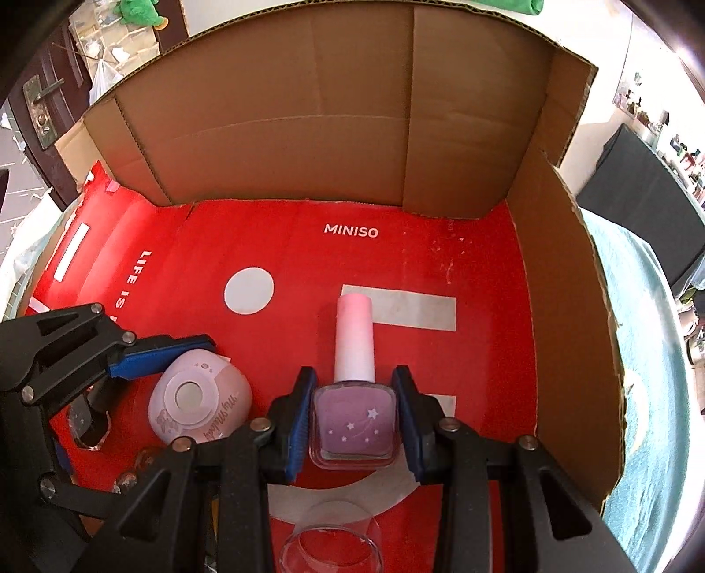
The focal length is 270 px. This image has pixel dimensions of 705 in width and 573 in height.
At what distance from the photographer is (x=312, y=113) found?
0.120 m

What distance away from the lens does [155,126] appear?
12.3 cm

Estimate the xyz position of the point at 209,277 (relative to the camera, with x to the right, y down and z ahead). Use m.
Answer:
(-0.093, -0.018, 0.158)

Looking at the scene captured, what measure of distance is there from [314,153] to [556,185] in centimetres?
13.4

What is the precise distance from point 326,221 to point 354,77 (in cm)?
9.6

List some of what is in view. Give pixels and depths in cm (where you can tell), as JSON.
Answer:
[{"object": "nail polish bottle", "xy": [355, 397], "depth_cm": 9.6}, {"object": "clear glass cup", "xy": [331, 547]}, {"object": "open cardboard box", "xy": [463, 132], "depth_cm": 11.2}]

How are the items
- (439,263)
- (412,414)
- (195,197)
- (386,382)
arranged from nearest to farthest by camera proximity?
1. (412,414)
2. (386,382)
3. (439,263)
4. (195,197)

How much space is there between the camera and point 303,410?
0.295 ft

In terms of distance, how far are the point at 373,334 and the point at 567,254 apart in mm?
100

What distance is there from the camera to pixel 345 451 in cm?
9.0

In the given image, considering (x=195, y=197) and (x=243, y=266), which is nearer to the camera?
(x=243, y=266)

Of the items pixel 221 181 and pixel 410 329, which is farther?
pixel 221 181

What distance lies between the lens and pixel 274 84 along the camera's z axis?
0.104 metres

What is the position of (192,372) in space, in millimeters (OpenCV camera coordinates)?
(-72, 30, 103)

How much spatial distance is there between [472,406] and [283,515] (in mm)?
105

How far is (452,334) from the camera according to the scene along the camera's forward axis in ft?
0.441

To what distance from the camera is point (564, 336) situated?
3.11 inches

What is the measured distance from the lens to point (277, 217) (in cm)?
17.7
